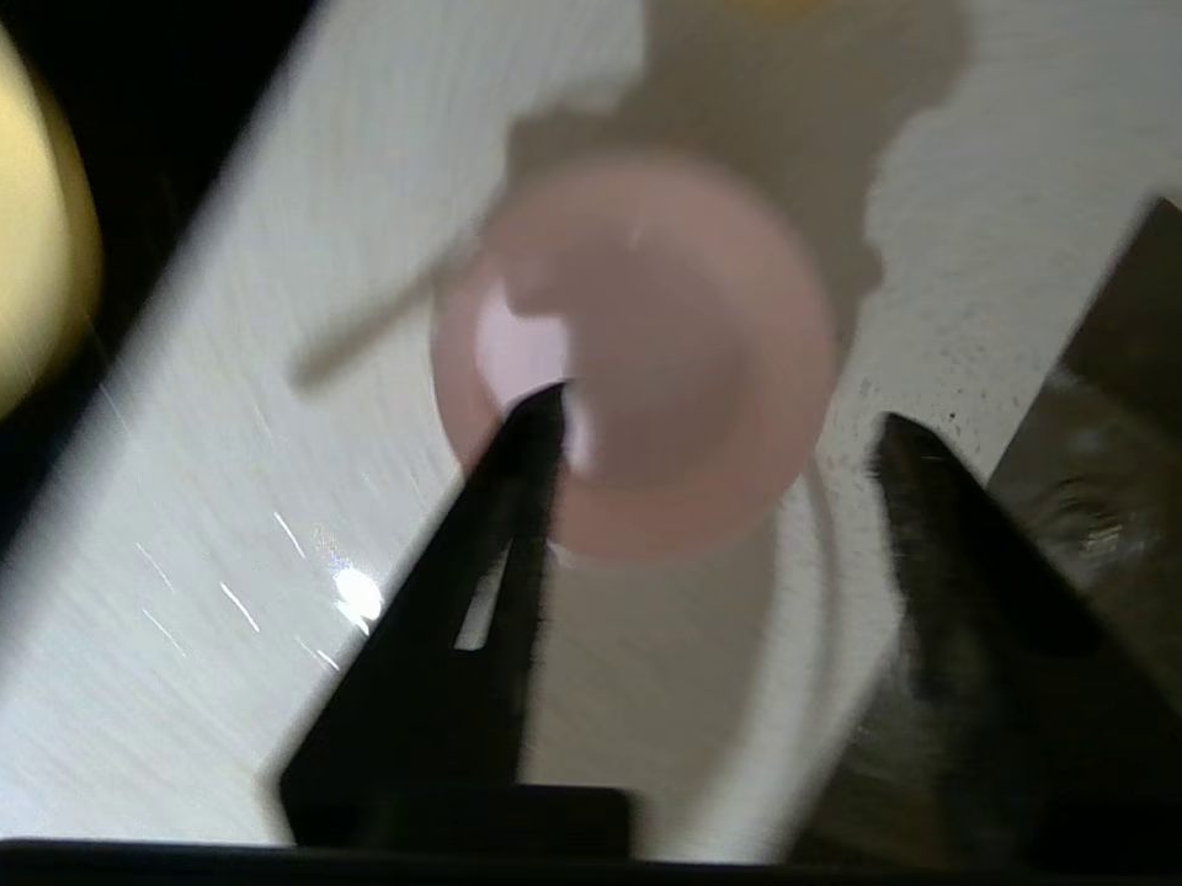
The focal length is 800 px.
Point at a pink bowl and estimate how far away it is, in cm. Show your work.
Location: (647, 358)
Opposite edges: (479, 230), (797, 474)
Apparent span = sqrt((797 - 479)^2 + (474 - 230)^2) = 401 px
True span: about 13.9 cm
Depth = focal length * true span / apparent span = 800 * 13.9 / 401 = 27.7 cm
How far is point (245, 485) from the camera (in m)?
0.27
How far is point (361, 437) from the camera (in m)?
0.27
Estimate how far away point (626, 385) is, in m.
0.28
